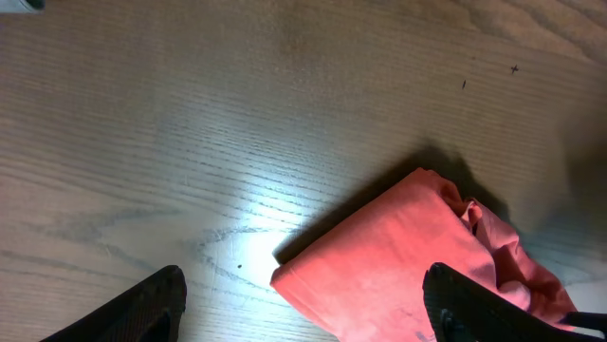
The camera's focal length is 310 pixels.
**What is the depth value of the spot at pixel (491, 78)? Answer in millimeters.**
229 mm

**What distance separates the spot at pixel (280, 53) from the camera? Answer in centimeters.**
21.4 cm

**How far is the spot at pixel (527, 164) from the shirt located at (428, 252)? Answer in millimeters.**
116 mm

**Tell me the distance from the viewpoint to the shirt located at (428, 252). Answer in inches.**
9.4 in

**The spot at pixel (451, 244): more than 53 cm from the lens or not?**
no

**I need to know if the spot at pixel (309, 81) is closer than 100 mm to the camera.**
no

